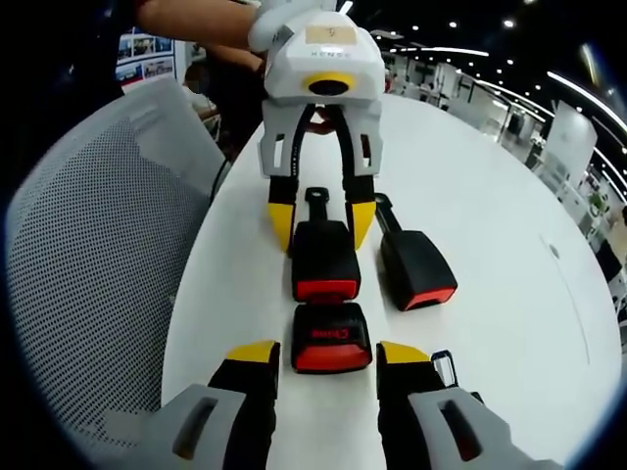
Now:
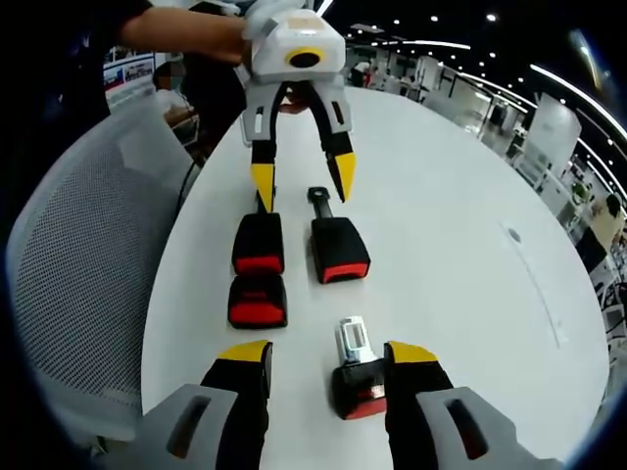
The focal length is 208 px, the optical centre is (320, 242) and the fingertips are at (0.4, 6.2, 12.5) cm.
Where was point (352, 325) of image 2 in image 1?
[445, 361]
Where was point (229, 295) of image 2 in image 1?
[294, 332]
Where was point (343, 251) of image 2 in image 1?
[426, 273]
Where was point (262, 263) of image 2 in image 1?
[331, 288]
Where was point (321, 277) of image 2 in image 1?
[403, 304]
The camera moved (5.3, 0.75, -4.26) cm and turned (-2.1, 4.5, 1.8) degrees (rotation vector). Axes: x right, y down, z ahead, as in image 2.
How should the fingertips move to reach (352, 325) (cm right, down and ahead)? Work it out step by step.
In image 1: (445, 361)
Lens distortion: too large to triangulate
Depth by eye ≈ 17.4 cm
Right of the camera ≈ 2.9 cm
Down from the camera ≈ 7.5 cm
From the fingertips = (right, down, depth) - fingertips = (2.9, 7.5, 17.4) - (0.4, 6.2, 12.5) = (2.5, 1.3, 4.9) cm
Would closing now pinch that exact spot? no
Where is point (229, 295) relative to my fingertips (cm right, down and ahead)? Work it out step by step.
In image 1: (294, 332)
Lens distortion: too large to triangulate
Depth by eye ≈ 16.1 cm
Right of the camera ≈ -7.7 cm
Down from the camera ≈ 4.5 cm
From the fingertips = (right, down, depth) - fingertips = (-7.7, 4.5, 16.1) - (0.4, 6.2, 12.5) = (-8.1, -1.7, 3.6) cm
Would closing now pinch that exact spot? no
